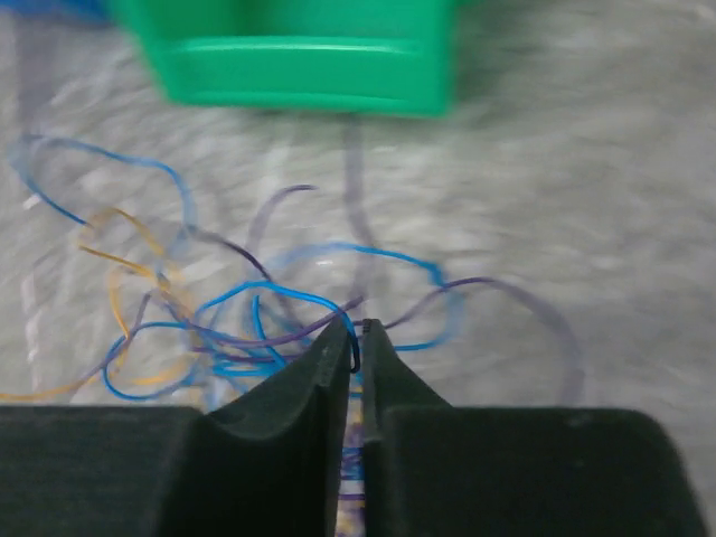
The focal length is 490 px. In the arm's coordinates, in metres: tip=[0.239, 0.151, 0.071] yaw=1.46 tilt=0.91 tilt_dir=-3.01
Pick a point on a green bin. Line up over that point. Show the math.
Green bin: at (327, 55)
Going straight down, the gripper lands at: (406, 310)
Error right in the image ≈ -0.015 m
Error up in the image ≈ 0.093 m
Image right, in the arm's axes = (cos(yaw), sin(yaw)) = (cos(1.46), sin(1.46)) = (0.111, 0.994)
Image up, in the arm's axes = (-sin(yaw), cos(yaw)) = (-0.994, 0.111)
Move = error right * image right + error up * image up = -0.015 * (0.111, 0.994) + 0.093 * (-0.994, 0.111) = (-0.094, -0.005) m
Target = tip + move = (0.239, 0.151) + (-0.094, -0.005) = (0.145, 0.146) m
Distance to move = sqrt((-0.094)^2 + (-0.005)^2) = 0.094 m
Lined up before moving (within 0.02 m)? 0.094 >= 0.02, so no
